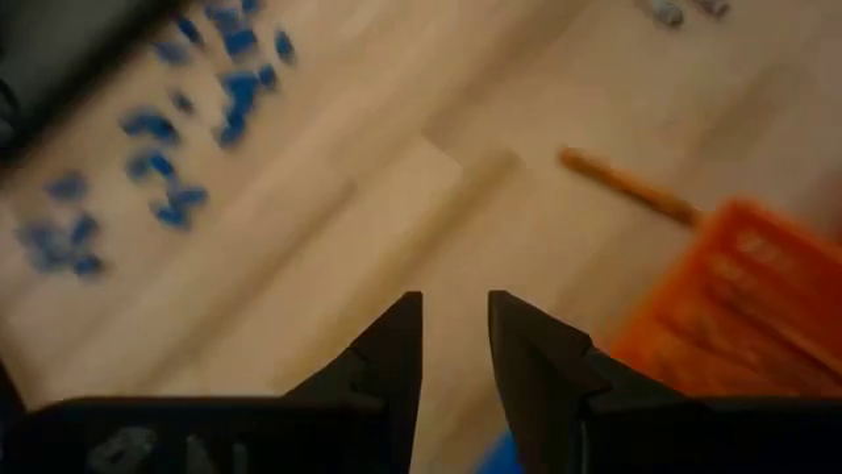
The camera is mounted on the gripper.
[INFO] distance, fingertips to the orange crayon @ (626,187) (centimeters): 18
